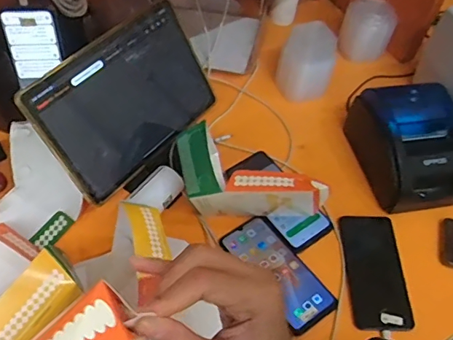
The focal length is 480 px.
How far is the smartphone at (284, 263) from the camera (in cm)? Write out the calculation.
Edge pixels: (239, 226), (319, 321)
True size across the view ≈ 16.5 cm
Size in pixels = √((319 - 239)² + (321 - 226)²) = 124 px
Distance from the camera = focal length · true size / size in pixels = 480 · 16.5 / 124 = 63.9 cm
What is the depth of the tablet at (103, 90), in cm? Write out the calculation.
Edge pixels: (51, 151), (192, 47)
True size across the view ≈ 23.5 cm
Size in pixels = √((192 - 51)² + (151 - 47)²) = 175 px
Distance from the camera = focal length · true size / size in pixels = 480 · 23.5 / 175 = 64.5 cm
